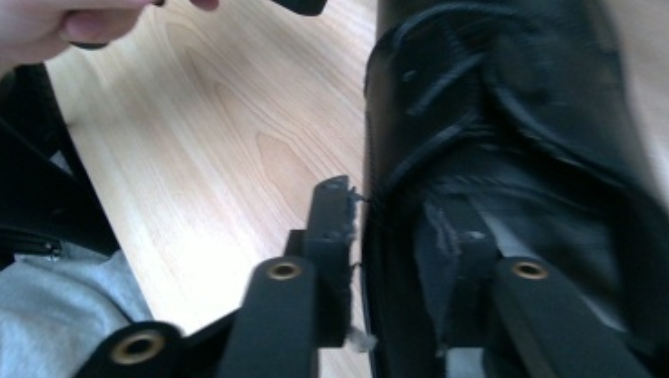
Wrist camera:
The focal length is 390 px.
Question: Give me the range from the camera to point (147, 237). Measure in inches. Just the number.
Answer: 10.7

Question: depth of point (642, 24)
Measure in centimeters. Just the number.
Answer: 17.0

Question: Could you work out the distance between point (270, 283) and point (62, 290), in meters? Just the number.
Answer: 0.272

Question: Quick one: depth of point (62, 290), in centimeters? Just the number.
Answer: 27.3

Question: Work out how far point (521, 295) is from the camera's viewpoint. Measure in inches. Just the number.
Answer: 2.5

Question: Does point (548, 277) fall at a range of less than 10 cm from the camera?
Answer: Yep

